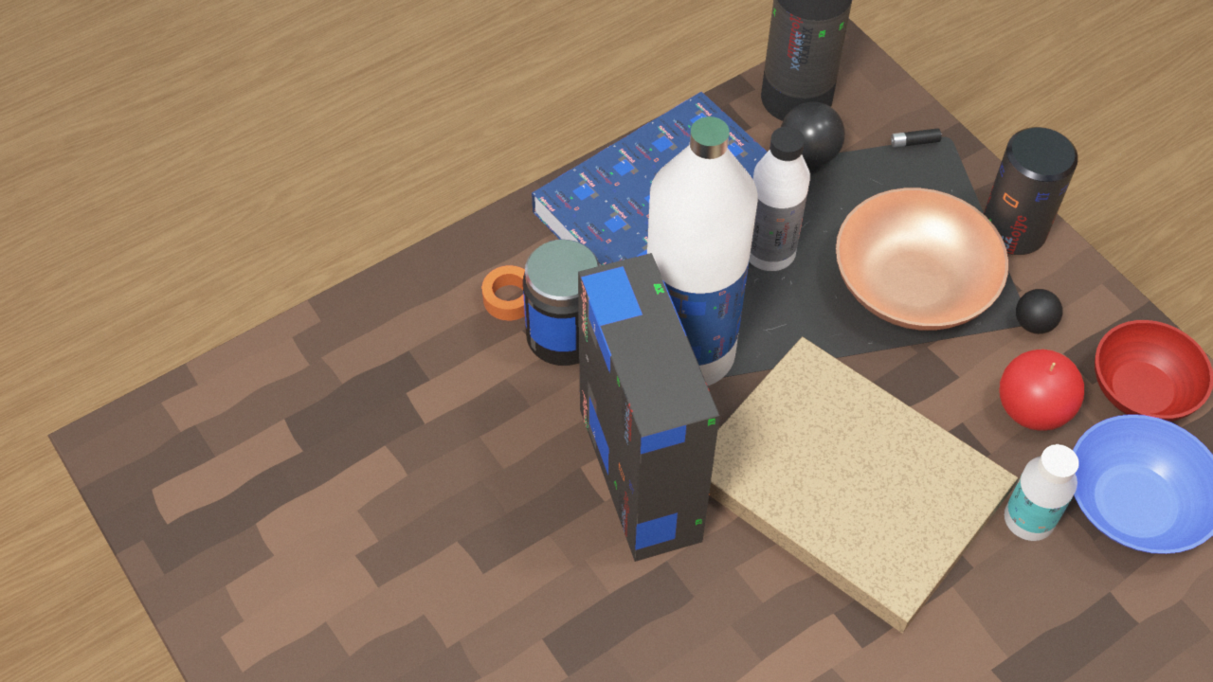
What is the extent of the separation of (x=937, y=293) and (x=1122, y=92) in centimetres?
152.4

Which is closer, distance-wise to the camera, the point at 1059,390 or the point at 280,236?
the point at 1059,390

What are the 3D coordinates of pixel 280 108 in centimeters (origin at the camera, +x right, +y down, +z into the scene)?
(-59.1, -42.1, 276.8)

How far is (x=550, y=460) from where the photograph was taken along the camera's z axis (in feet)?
4.522

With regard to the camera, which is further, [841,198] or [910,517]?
[841,198]

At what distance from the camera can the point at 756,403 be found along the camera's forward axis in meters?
1.382

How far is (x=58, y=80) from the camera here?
2801 millimetres

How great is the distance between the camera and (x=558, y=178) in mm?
1516

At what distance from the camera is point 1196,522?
1.330 m

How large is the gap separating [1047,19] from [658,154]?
1.636 m

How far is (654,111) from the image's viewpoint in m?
2.771

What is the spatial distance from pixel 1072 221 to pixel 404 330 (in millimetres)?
1561

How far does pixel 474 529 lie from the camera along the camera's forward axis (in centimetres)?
134.0

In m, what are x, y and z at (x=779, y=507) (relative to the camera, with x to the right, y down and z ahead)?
(0.150, 0.144, 1.325)

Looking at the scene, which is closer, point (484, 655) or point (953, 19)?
point (484, 655)

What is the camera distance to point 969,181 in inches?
61.34

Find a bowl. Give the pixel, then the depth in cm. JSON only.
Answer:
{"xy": [1152, 370], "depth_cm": 143.1}

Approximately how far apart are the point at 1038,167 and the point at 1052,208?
0.057 meters
